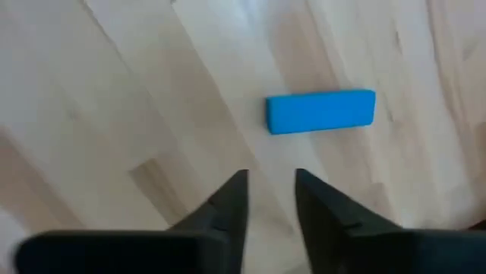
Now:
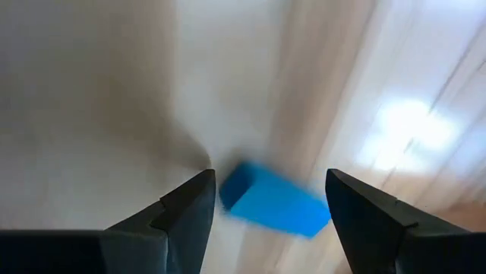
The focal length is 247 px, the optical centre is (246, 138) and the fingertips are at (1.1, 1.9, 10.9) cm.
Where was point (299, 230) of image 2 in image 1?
[352, 121]
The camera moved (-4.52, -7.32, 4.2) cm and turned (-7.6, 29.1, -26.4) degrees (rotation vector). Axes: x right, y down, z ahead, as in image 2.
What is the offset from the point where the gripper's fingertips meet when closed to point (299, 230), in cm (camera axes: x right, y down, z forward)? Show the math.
In image 1: (352, 121)
Lens distortion: small
With the camera's turn undone = (352, 121) rotated by (7.6, -29.1, 26.4) degrees = (229, 109)
Shift in y = 109 - 230 = -121 px
Pixels from centre = 109 - 138 = -29 px
Depth = (focal length · move down - pixels from centre · move ahead) / shift = (247 · (-7.32) - (-29) · 4.2) / (-121) = (-1808.04 - (-121.8)) / (-121) = -1686.24 / (-121) = 13.9 cm
Right of the camera = (x - centre x) · depth / focal length = (299 - 246) · 13.9 / 247 = 3.0 cm
Down from the camera = (y - centre y) · depth / focal length = (230 - 138) · 13.9 / 247 = 5.2 cm
From the fingertips = (right, down, depth) - fingertips = (3.0, 5.2, 13.9) - (1.1, 1.9, 10.9) = (1.9, 3.3, 3.0) cm
Between the fingers? no
